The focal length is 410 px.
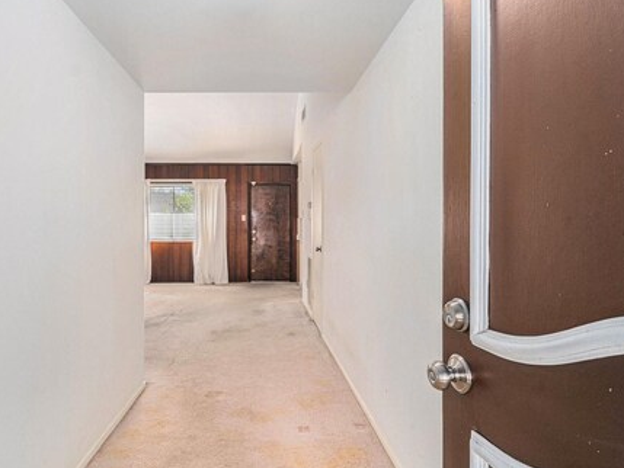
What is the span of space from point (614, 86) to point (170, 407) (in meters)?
2.47

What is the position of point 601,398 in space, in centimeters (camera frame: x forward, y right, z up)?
(50, 33, -19)

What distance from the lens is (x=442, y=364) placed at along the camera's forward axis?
783 millimetres

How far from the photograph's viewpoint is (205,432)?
6.70 ft

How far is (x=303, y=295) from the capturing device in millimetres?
5560

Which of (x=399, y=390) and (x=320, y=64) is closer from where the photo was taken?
(x=399, y=390)

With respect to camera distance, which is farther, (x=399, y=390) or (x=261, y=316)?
(x=261, y=316)

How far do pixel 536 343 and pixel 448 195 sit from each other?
1.05 ft

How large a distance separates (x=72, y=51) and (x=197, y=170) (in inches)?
233

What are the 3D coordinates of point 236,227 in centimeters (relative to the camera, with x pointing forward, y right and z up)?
(750, -145, 12)

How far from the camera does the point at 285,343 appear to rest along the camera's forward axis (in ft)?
12.1

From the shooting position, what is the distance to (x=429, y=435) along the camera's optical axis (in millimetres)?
1499

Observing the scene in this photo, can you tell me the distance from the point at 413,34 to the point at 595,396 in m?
1.53

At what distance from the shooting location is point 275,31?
1.88 m

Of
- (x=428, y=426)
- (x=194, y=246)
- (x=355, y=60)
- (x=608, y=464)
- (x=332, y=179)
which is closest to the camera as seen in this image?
(x=608, y=464)

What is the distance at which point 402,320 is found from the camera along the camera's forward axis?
5.84 feet

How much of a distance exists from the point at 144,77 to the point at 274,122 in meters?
3.83

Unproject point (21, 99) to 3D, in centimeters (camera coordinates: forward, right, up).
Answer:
(128, -97, 45)

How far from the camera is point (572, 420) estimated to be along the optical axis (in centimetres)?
54

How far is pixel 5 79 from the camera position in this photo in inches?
47.1

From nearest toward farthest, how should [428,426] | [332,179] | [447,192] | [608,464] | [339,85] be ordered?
[608,464]
[447,192]
[428,426]
[339,85]
[332,179]

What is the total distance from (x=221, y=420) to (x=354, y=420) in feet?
2.38
